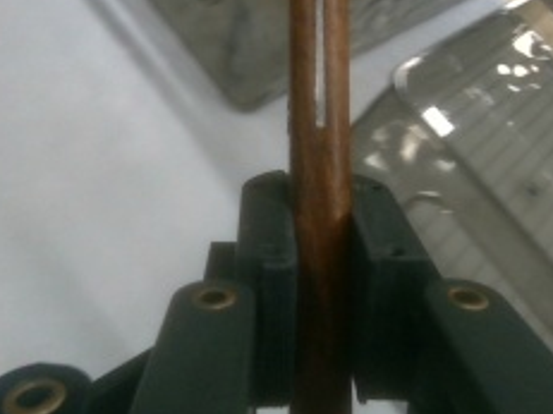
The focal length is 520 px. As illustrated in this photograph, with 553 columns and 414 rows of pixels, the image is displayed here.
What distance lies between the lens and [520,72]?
32.8 centimetres

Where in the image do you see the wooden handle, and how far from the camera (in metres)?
(317, 46), 0.081 metres

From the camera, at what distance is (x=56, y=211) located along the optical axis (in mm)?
173

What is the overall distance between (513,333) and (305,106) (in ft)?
0.14

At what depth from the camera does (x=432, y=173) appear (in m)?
0.16

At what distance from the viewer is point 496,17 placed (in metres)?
0.20

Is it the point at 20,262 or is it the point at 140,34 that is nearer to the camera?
the point at 20,262

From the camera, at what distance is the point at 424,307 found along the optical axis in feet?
0.21

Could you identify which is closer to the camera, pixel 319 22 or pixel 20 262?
pixel 319 22

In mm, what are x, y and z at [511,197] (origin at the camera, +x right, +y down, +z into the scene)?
(123, -5, 276)

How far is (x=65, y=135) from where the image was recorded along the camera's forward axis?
0.19 m

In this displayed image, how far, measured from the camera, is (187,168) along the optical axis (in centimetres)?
20.1

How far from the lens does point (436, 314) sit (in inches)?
2.46

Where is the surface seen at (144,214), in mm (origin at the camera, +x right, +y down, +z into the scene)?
(-47, 2, 187)

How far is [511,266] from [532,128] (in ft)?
0.61

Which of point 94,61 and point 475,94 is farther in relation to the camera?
point 475,94
